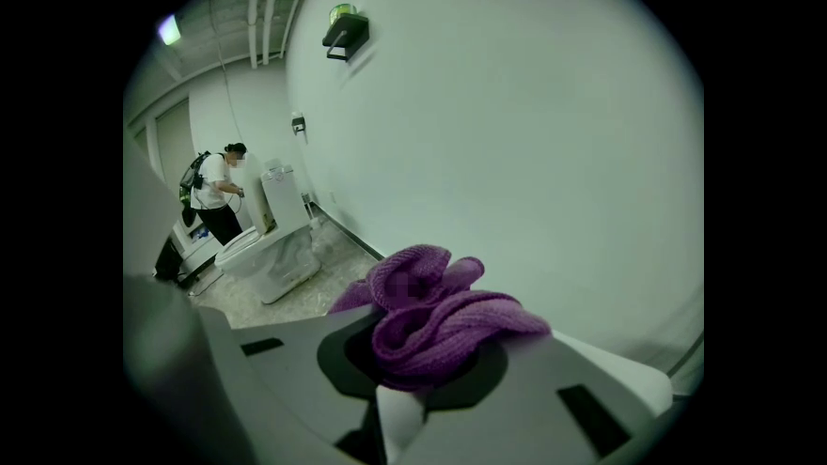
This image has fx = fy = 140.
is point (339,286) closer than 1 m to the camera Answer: yes
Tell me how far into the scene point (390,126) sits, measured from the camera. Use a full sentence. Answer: The camera is separated from point (390,126) by 0.364 m.
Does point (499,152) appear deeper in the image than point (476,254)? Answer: no
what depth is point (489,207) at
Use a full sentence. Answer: Seen from the camera, point (489,207) lies at a depth of 0.291 m.
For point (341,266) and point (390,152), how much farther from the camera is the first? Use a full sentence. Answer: Compared with point (390,152), point (341,266) is farther from the lens by 0.482 m.
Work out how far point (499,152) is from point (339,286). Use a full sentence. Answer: The 3D distance between point (499,152) and point (339,286) comes to 0.928 m.
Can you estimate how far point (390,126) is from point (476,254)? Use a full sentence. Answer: The straight-line distance between point (476,254) and point (390,126) is 0.445 m.
